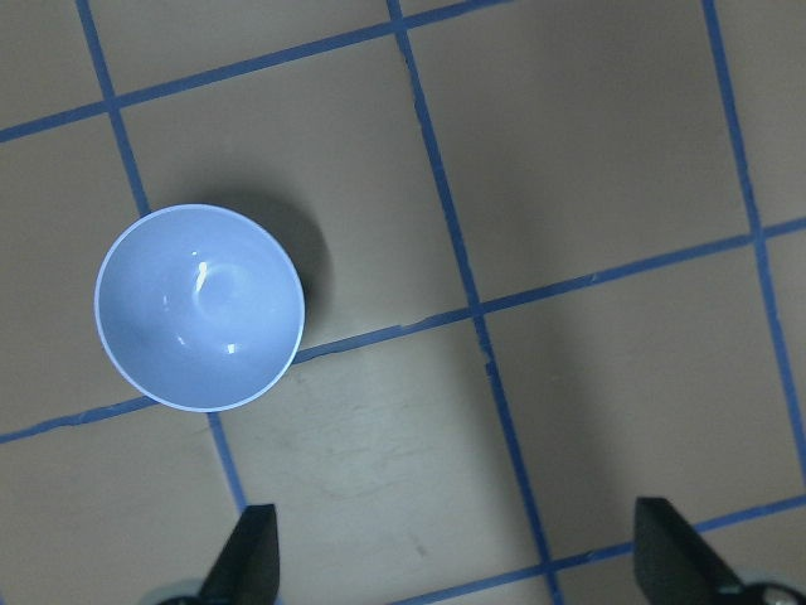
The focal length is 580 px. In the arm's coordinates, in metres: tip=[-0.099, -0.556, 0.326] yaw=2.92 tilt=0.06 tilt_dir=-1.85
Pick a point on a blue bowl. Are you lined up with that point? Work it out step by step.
Blue bowl: at (199, 303)
Going straight down, the gripper lands at: (423, 351)
Offset right in the image ≈ -0.182 m
Offset up in the image ≈ 0.045 m
Image right, in the arm's axes = (cos(yaw), sin(yaw)) = (cos(2.92), sin(2.92)) = (-0.976, 0.220)
Image up, in the arm's axes = (-sin(yaw), cos(yaw)) = (-0.220, -0.976)
Move = offset right · image right + offset up · image up = -0.182 · (-0.976, 0.220) + 0.045 · (-0.220, -0.976) = (0.168, -0.084) m
Goal = tip + move = (-0.099, -0.556) + (0.168, -0.084) = (0.069, -0.640) m
Length of the move = √(0.168² + (-0.084)²) = 0.188 m
Lined up (within 0.02 m)? 0.188 ≥ 0.02, so no
